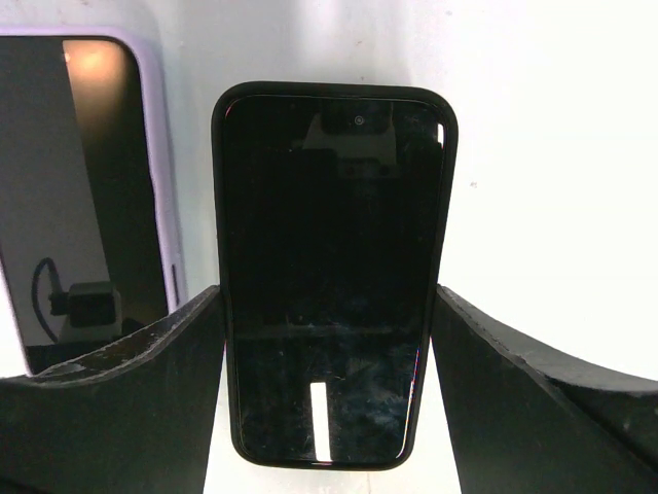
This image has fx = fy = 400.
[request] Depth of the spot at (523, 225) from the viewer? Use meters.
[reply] 0.17
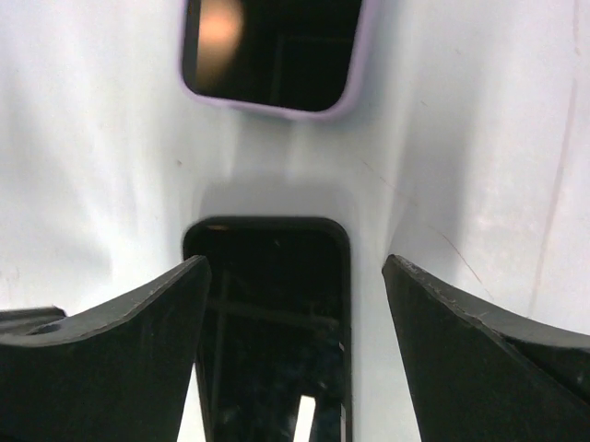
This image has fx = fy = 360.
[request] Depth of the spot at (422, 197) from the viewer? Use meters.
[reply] 0.15
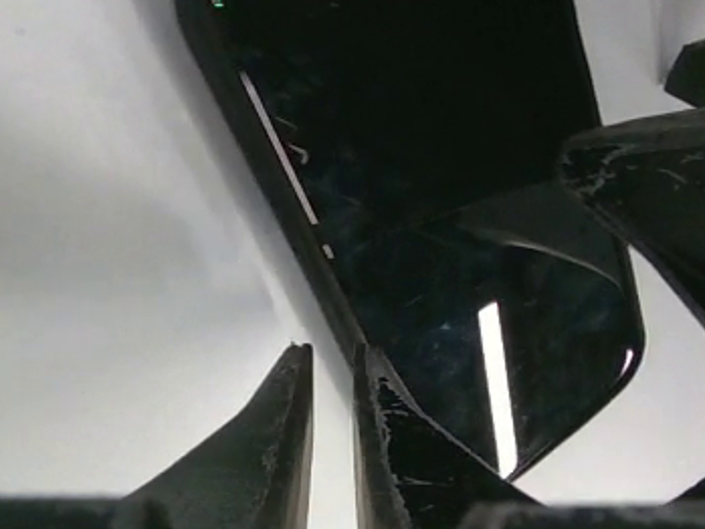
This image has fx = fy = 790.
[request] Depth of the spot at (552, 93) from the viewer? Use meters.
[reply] 0.17
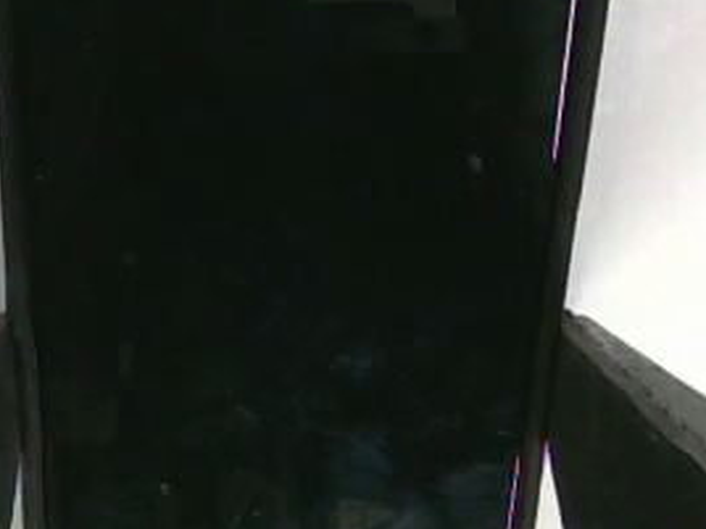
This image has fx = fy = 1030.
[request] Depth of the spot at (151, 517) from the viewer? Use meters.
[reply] 0.16
